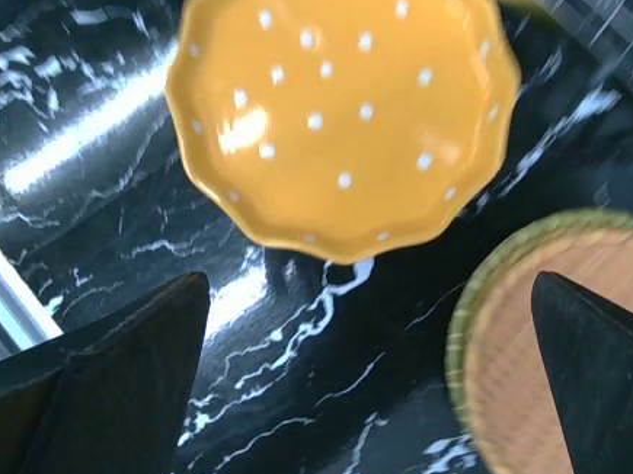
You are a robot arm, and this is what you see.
The gripper's remaining advance to be level with the tan woven-textured plate located at (508, 358) is 71 mm.
The side of the gripper that the tan woven-textured plate located at (508, 358) is on is the right.
